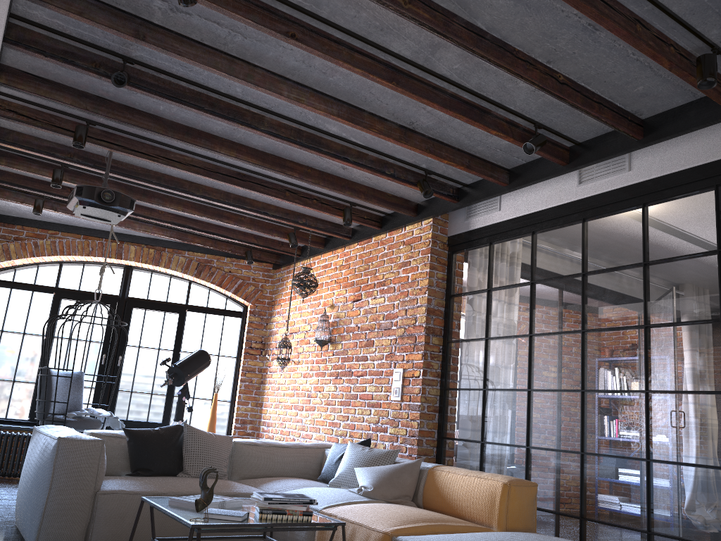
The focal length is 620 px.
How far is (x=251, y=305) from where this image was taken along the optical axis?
7426 mm

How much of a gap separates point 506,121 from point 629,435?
196 centimetres

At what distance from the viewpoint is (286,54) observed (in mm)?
3303

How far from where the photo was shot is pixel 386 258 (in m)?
5.63

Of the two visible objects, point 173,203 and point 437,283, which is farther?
point 173,203

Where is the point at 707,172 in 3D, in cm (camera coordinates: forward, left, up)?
(347, -193, 57)

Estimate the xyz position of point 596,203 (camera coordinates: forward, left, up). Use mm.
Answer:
(4058, -1535, 463)

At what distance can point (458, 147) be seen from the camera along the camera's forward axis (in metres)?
4.21

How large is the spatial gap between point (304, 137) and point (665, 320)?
2480mm

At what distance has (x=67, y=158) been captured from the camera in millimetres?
4765

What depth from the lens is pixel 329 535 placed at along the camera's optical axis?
346 cm

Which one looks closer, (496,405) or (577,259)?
(577,259)

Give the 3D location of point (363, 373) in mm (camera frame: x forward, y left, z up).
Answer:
(5563, -28, -883)

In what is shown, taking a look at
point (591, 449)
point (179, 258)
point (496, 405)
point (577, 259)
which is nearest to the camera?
point (591, 449)

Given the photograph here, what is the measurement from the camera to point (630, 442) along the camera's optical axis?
3.56 metres

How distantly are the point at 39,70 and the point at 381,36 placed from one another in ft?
6.87

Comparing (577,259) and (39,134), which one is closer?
(577,259)

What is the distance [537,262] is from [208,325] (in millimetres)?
41726

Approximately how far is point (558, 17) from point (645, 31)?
15.0 inches

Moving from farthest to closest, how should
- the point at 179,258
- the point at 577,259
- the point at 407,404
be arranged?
the point at 179,258
the point at 407,404
the point at 577,259

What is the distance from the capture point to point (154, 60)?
137 inches

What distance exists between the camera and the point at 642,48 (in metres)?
2.79

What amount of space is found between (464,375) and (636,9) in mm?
2854
